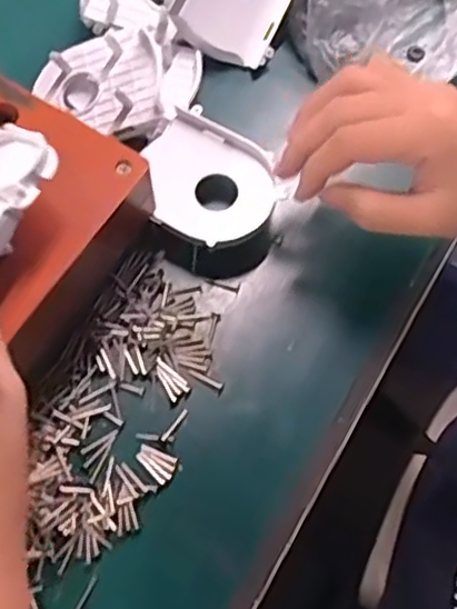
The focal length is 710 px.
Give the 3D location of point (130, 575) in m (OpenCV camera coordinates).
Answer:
(-0.043, 0.117, 0.329)

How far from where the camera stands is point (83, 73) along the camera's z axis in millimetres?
398

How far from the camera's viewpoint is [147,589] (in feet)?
1.08

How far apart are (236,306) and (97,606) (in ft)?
0.49

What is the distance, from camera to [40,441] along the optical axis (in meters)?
0.34

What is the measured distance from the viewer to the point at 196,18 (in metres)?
0.40

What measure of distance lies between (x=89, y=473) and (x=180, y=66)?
0.24 m

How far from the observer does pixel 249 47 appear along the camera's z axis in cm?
42.1

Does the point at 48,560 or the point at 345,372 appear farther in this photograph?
the point at 345,372

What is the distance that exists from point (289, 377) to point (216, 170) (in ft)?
0.38

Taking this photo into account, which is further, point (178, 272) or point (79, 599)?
point (178, 272)

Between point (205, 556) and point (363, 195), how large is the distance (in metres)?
0.18

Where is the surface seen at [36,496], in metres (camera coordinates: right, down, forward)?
(-0.087, 0.085, 0.334)

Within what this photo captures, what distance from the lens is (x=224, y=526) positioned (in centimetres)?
34.0

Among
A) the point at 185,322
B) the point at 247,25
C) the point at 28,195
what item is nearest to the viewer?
the point at 28,195

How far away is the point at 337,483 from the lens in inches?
21.86

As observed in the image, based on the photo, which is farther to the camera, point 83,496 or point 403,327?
point 403,327

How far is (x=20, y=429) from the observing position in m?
0.25

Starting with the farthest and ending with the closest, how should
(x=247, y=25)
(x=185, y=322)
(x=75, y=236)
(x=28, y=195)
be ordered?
(x=247, y=25) > (x=185, y=322) > (x=75, y=236) > (x=28, y=195)

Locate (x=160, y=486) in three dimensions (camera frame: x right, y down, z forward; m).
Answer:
(-0.031, 0.083, 0.342)

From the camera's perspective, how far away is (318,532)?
1.917 ft

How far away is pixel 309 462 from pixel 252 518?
37 mm

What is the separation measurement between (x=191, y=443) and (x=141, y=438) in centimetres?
2.4
